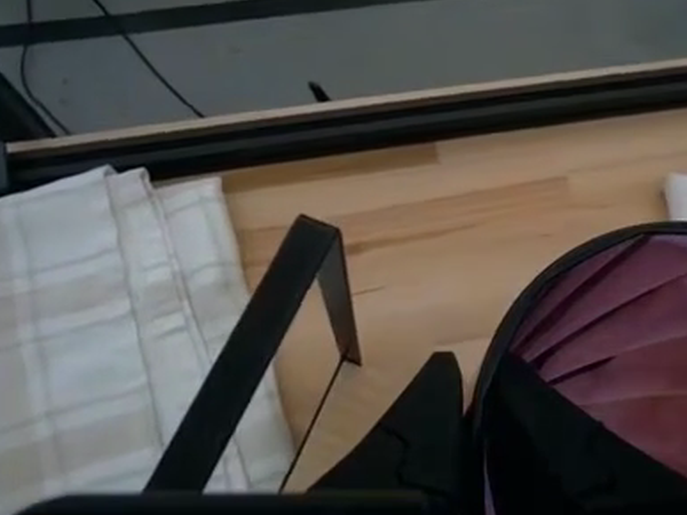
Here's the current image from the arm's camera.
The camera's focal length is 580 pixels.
> Say whether the point at (517, 34) sits closer to the lens than the point at (345, 285) does. Yes or no?
no
> How far off is the point at (410, 441) from whoever took this picture? Answer in a sentence.
The point at (410, 441) has a depth from the camera of 6.9 centimeters.
> how far away is the point at (295, 405) from the camera in this shot
Answer in a sentence.
The image puts the point at (295, 405) at a depth of 30.1 centimeters.
> Which lies at the greater depth: the point at (160, 208) or the point at (327, 73)? Answer in a sentence.
For the point at (160, 208) versus the point at (327, 73), the deeper object is the point at (327, 73).
> For this image, determine the depth of the point at (189, 116). Answer in a sentence.
The range from the camera to the point at (189, 116) is 146.8 centimeters.
> I'd like to know the distance between the point at (327, 73) and the point at (189, 116). Answer in a sentence.
The straight-line distance between the point at (327, 73) and the point at (189, 116) is 35.4 centimeters.
